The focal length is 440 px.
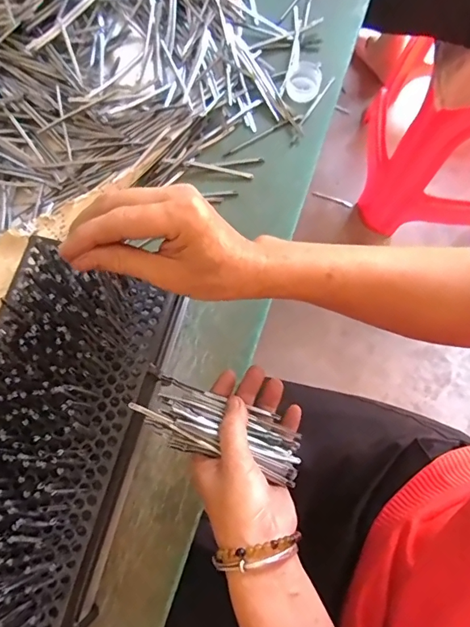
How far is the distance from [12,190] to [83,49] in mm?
198

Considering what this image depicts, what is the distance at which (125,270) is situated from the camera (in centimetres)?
28.9

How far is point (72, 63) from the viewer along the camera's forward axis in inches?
21.19

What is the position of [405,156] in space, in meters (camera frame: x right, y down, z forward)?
(0.358, -0.327, 0.940)

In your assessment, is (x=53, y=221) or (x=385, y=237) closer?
(x=53, y=221)

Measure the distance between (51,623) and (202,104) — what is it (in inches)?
20.62

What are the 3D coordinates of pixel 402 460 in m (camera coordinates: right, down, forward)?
(0.168, 0.147, 0.434)

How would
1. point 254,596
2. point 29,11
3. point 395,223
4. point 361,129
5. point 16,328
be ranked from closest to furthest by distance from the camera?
point 254,596 → point 16,328 → point 29,11 → point 395,223 → point 361,129

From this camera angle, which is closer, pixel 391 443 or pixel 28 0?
pixel 391 443

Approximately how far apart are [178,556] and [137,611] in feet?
0.195

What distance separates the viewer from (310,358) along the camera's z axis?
1.073 meters

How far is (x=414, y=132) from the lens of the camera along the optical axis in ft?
2.877

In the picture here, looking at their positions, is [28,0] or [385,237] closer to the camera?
[28,0]

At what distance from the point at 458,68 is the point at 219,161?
483 millimetres

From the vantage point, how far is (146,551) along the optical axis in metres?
0.407

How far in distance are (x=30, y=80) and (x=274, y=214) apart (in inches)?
12.73

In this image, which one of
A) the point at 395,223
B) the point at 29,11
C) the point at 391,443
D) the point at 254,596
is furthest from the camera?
the point at 395,223

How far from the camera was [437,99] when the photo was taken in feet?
2.583

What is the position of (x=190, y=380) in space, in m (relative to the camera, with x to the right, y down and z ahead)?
(-0.046, 0.071, 0.463)

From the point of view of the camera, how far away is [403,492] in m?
0.431

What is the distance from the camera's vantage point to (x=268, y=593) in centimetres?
28.1

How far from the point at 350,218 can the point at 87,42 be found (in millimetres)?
783

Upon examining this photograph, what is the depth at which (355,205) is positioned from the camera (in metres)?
1.162
